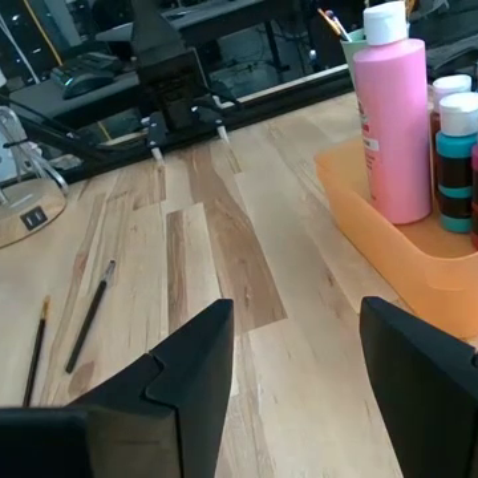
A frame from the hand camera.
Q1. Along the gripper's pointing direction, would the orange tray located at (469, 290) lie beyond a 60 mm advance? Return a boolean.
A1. True

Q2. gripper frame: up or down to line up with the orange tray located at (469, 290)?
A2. down

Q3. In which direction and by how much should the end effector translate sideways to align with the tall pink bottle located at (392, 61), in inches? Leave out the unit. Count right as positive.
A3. 3.0

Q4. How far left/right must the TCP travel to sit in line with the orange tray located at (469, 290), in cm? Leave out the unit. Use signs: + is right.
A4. 9.7

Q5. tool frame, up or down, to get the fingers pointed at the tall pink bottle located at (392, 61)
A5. up

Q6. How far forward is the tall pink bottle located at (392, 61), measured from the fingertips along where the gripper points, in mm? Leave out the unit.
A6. 214

